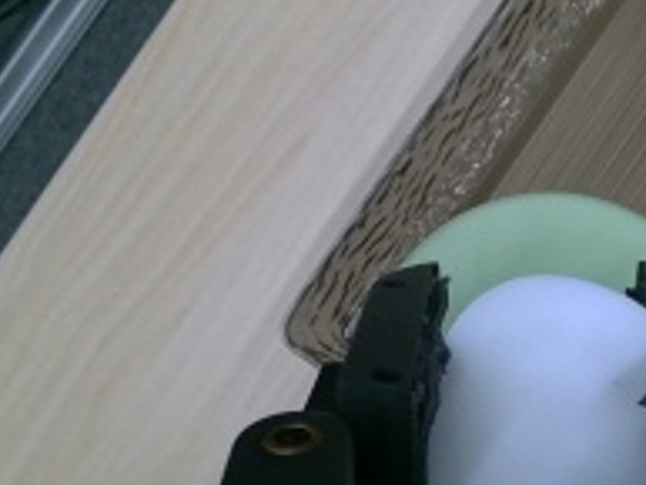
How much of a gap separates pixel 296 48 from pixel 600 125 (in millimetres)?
176

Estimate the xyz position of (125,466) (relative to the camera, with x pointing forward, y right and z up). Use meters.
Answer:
(0.433, -0.109, -0.127)

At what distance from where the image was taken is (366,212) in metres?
0.33

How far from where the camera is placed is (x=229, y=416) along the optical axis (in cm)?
41.6

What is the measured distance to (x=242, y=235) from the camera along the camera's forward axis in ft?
1.39

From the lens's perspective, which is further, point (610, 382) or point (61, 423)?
point (61, 423)

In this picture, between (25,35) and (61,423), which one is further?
(25,35)

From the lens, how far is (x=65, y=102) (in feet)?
3.95

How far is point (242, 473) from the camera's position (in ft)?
0.22

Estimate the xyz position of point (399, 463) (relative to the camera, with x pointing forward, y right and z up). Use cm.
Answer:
(7.6, 0.8, -2.4)

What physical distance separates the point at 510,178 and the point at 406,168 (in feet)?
0.24

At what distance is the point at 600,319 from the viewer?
9.1 centimetres

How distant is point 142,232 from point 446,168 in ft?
0.59

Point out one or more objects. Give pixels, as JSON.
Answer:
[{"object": "white cap", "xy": [537, 389]}, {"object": "green bottle", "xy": [553, 232]}]

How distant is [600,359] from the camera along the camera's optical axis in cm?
8.7

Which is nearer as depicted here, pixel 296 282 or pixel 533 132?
pixel 533 132

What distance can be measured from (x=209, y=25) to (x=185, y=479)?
25.8 cm

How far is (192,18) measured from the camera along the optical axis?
0.45m
